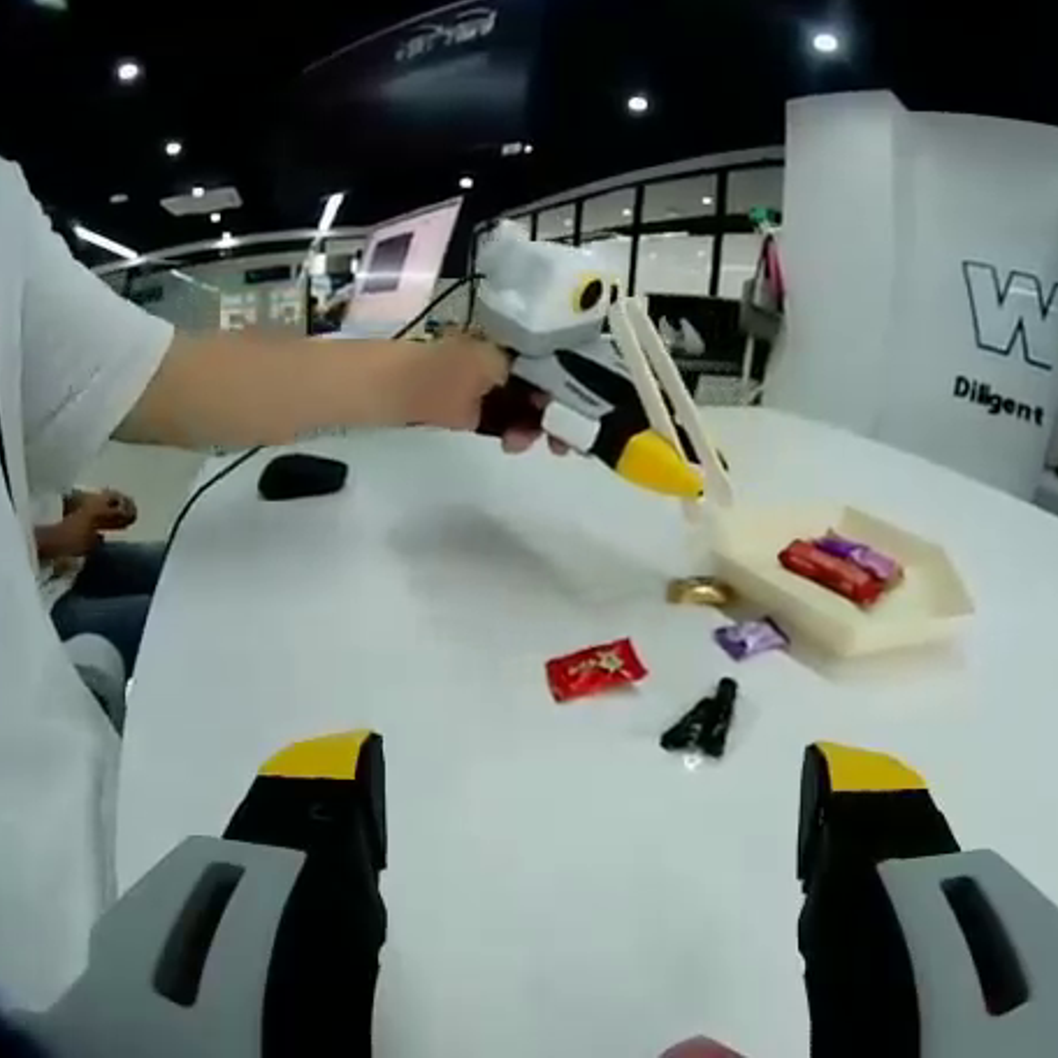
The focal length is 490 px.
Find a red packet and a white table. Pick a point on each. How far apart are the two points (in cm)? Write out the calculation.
Red packet: at (595, 671), depth ≈ 23.1 cm
White table: at (509, 873), depth ≈ 13.8 cm
Offset across the image ≈ 5.8 cm
Depth offset = 23.1 - 13.8 = 9.3 cm
Straight-line distance = √(offset across the image² + depth offset²) = √(5.8² + 9.3²) = 11.0 cm
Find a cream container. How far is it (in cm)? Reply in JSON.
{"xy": [868, 606], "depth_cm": 30.2}
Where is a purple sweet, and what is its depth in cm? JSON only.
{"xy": [864, 555], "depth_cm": 33.8}
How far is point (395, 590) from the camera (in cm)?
29.8
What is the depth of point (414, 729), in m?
0.196
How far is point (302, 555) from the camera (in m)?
0.324
